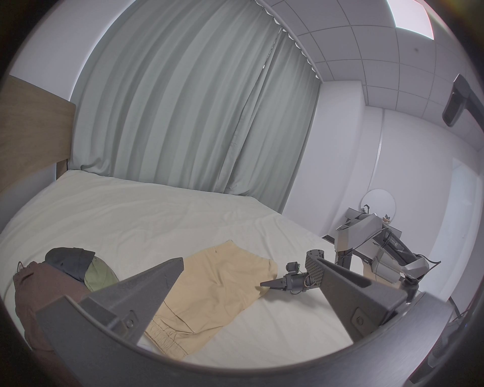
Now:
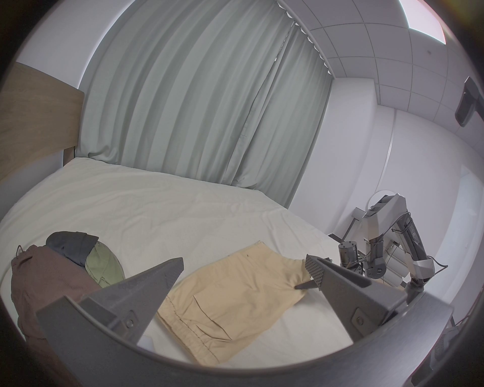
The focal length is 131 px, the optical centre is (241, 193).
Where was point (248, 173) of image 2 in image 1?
[241, 180]
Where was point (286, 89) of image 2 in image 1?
[275, 96]
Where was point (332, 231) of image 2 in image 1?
[327, 233]
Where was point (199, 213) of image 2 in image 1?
[192, 224]
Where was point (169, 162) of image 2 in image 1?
[161, 172]
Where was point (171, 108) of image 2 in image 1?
[162, 118]
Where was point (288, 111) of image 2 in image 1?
[277, 117]
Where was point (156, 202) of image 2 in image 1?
[149, 214]
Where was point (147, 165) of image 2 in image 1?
[140, 176]
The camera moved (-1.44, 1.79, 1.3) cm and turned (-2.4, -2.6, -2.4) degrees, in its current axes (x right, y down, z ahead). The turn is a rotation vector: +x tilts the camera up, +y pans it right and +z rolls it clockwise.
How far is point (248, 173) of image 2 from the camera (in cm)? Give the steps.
Same point in image 1: (241, 180)
Lens distortion: small
Without the rotation = (241, 180) rotated by (2.4, 2.6, 2.4) degrees = (248, 175)
Disparity in y = 175 - 173 = 2 px, too small to triangulate
Estimated depth ~ 154.6 cm
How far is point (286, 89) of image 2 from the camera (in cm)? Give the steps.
Same point in image 1: (275, 96)
Lens distortion: too large to triangulate
Estimated depth ~ 127.3 cm
